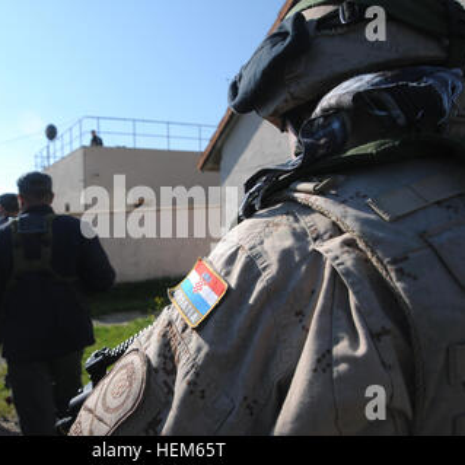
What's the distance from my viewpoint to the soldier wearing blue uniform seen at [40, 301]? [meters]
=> 2.77
